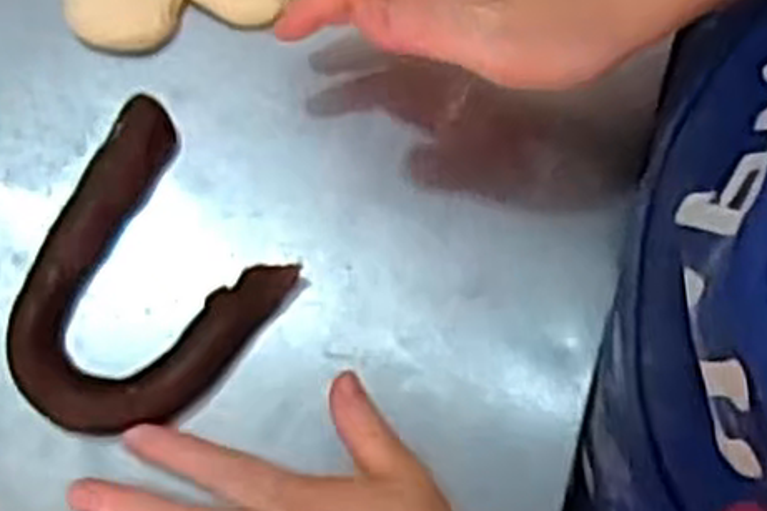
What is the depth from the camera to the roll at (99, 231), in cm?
54.9
